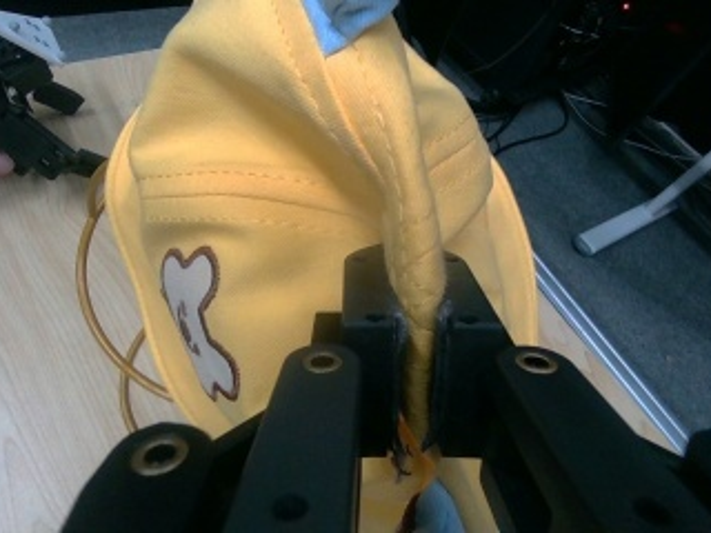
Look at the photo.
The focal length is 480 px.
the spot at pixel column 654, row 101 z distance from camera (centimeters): 135.2
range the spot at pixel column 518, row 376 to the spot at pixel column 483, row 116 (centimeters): 171.8
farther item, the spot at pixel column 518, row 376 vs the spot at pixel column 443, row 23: spot at pixel column 443, row 23
